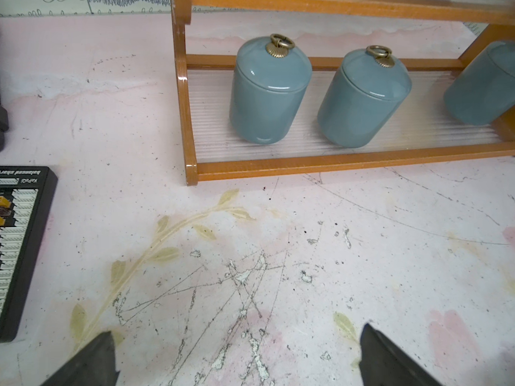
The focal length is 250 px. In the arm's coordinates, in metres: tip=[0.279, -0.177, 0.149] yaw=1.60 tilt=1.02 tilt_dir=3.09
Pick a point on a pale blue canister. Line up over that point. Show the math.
Pale blue canister: pixel (273, 70)
Spot straight below the gripper: (217, 358)
Offset right in the image ≈ 0.034 m
Offset up in the image ≈ 0.209 m
Image right, in the arm's axes = (cos(yaw), sin(yaw)) = (cos(1.60), sin(1.60)) = (-0.029, 1.000)
Image up, in the arm's axes = (-sin(yaw), cos(yaw)) = (-1.000, -0.029)
Move = offset right · image right + offset up · image up = 0.034 · (-0.029, 1.000) + 0.209 · (-1.000, -0.029) = (-0.210, 0.028) m
Target = tip + move = (0.279, -0.177) + (-0.210, 0.028) = (0.069, -0.149) m
Length of the move = √((-0.210)² + 0.028²) = 0.212 m
Lined up to begin with (within 0.02 m)? 0.212 ≥ 0.02, so no
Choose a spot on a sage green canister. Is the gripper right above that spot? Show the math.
Sage green canister: pixel (507, 70)
Spot straight below the gripper: (217, 358)
Offset right in the image ≈ 0.331 m
Offset up in the image ≈ 0.279 m
Image right, in the arm's axes = (cos(yaw), sin(yaw)) = (cos(1.60), sin(1.60)) = (-0.029, 1.000)
Image up, in the arm's axes = (-sin(yaw), cos(yaw)) = (-1.000, -0.029)
Move = offset right · image right + offset up · image up = 0.331 · (-0.029, 1.000) + 0.279 · (-1.000, -0.029) = (-0.289, 0.323) m
Target = tip + move = (0.279, -0.177) + (-0.289, 0.323) = (-0.010, 0.146) m
Length of the move = √((-0.289)² + 0.323²) = 0.433 m
Lined up (within 0.02 m)? 0.433 ≥ 0.02, so no
